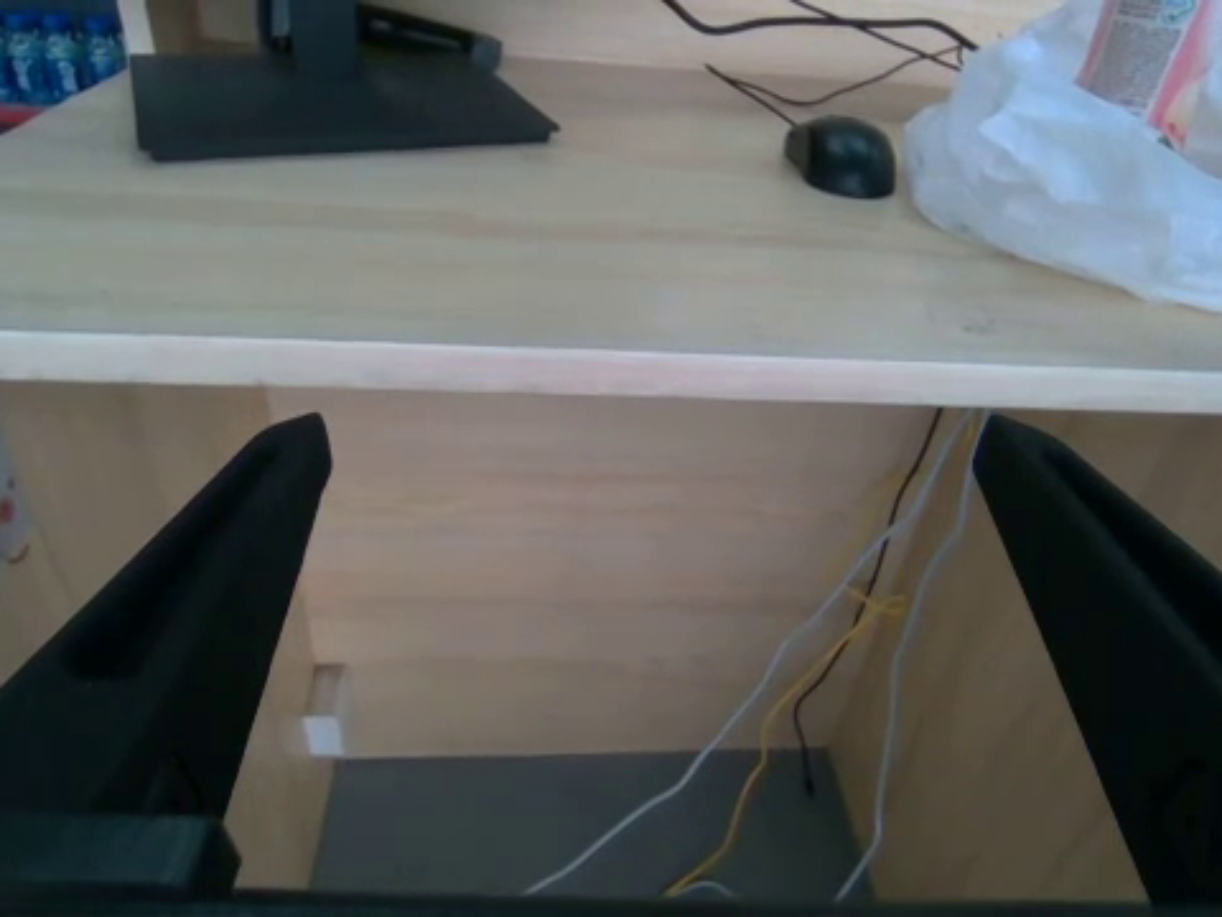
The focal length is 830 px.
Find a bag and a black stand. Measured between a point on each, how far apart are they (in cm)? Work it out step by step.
Bag: at (1159, 177), depth: about 31.6 cm
Black stand: at (332, 103), depth: about 46.6 cm
Offset in the image plane: about 37.8 cm
Depth offset = 46.6 - 31.6 = 15.0 cm
Straight-line distance = sqrt(offset in the image plane^2 + depth offset^2) = sqrt(37.8^2 + 15.0^2) = 40.7 cm
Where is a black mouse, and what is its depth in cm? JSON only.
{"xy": [838, 156], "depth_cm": 46.2}
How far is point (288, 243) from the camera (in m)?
0.347
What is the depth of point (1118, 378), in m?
0.329
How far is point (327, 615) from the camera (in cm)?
101.4
